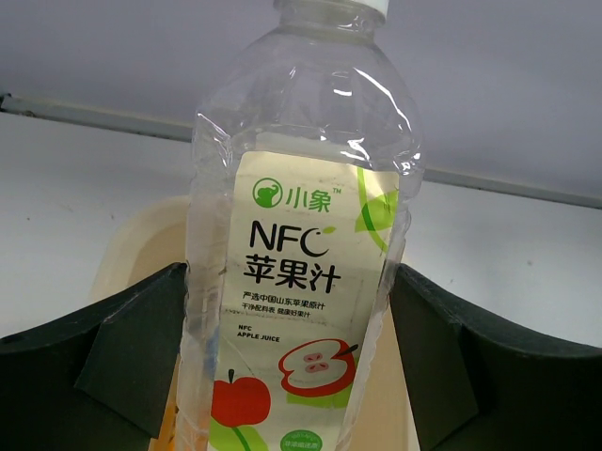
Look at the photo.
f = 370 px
the point at (x=83, y=236) further from lens than the point at (x=228, y=380)
Yes or no?
Answer:
yes
What distance is the point at (x=38, y=24) from the camera at, in meters?
Answer:
0.424
Straight-line distance, the point at (x=83, y=236) to the point at (x=434, y=58), in meters?
Answer:
0.498
The point at (x=495, y=224) or the point at (x=48, y=271), which one's closer?
Answer:
point at (x=48, y=271)
